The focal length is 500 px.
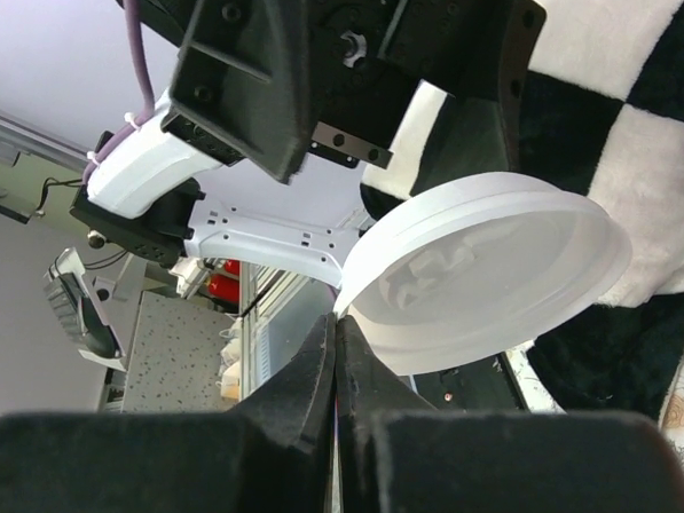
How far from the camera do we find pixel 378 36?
219 mm

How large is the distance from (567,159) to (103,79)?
2.168 feet

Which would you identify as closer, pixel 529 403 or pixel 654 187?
pixel 654 187

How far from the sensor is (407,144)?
1.653ft

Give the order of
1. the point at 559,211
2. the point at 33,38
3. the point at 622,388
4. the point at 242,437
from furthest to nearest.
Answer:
the point at 33,38
the point at 622,388
the point at 559,211
the point at 242,437

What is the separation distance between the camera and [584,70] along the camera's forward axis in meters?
0.38

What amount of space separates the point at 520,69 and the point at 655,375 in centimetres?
31.2

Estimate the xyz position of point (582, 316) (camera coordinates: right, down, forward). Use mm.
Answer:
(204, 51, 417)

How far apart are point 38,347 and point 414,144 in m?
1.72

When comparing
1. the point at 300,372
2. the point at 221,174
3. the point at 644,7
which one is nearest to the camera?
the point at 300,372

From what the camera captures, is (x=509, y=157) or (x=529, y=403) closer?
(x=509, y=157)

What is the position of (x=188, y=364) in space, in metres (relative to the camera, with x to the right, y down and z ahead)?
(-0.791, 0.558, 2.546)

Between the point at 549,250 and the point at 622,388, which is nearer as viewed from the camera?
the point at 549,250

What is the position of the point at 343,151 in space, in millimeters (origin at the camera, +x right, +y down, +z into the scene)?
(1, -49, 231)

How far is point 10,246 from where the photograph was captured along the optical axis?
1.89m

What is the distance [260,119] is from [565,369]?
406 millimetres

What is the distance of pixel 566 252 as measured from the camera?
0.463 feet

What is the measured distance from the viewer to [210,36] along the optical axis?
17.0cm

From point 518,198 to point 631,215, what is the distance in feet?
1.06

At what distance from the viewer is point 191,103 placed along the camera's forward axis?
0.18 meters

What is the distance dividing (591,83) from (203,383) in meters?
2.46

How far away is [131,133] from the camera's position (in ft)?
1.37

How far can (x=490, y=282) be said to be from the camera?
0.15 metres
